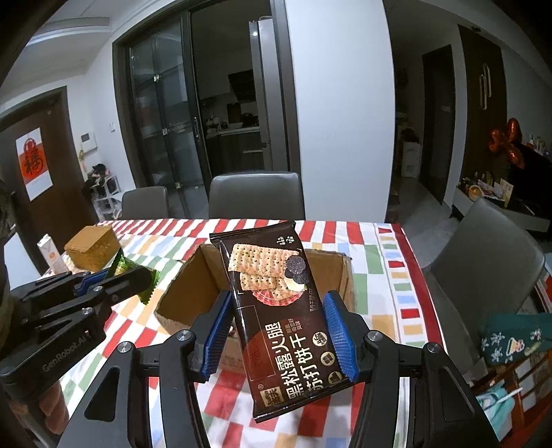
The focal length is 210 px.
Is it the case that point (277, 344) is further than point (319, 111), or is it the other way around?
point (319, 111)

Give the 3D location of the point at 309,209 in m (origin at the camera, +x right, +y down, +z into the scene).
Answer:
(0.214, -0.201, 1.479)

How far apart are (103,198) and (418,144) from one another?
418.0cm

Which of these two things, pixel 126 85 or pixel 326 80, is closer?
pixel 326 80

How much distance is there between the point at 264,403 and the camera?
0.080 meters

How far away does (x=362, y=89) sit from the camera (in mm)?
935

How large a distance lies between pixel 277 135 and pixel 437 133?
94.41 inches

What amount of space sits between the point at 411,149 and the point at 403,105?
887 millimetres

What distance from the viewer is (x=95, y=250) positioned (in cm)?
51.3

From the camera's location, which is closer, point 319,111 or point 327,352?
point 327,352

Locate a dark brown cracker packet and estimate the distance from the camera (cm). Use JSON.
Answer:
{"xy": [276, 310], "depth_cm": 11.0}

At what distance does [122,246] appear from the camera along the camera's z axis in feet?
2.097

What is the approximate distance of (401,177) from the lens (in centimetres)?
293.7

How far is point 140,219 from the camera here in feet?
2.750

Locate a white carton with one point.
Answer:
(52, 255)

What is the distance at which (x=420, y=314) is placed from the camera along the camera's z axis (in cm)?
33.0

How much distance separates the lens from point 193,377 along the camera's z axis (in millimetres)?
63

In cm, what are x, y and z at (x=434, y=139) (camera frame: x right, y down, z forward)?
(222.0, -140.8, 220.5)

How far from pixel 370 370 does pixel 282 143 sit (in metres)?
1.503
